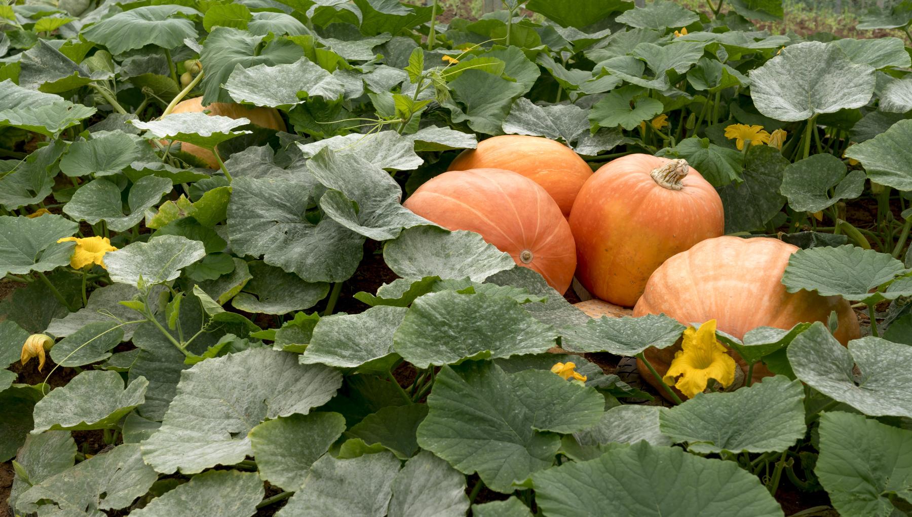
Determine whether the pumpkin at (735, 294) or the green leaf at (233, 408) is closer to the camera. green leaf
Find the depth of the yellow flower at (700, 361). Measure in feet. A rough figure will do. 6
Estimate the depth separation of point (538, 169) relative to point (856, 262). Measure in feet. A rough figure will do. 2
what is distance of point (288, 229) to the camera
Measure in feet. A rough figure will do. 7
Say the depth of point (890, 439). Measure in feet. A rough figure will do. 5
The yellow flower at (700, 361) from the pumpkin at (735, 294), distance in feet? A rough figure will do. 1
